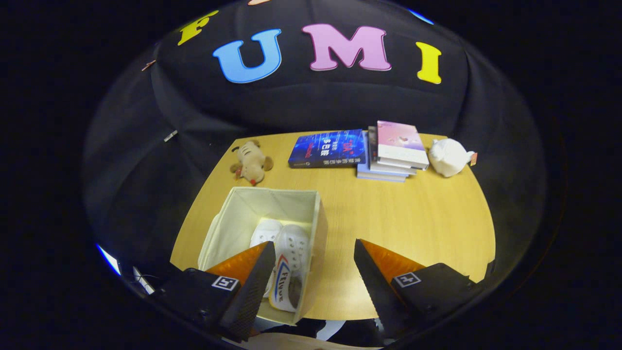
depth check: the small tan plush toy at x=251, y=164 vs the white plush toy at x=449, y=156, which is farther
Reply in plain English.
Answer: It would be the small tan plush toy.
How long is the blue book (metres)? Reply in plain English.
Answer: around 0.263 m
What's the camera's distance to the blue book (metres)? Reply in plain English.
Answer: Roughly 0.537 m from the viewpoint.
